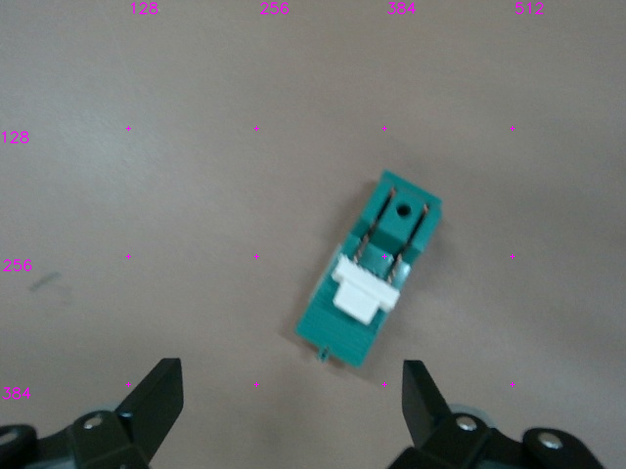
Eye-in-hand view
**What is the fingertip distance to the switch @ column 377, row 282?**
2.9 in

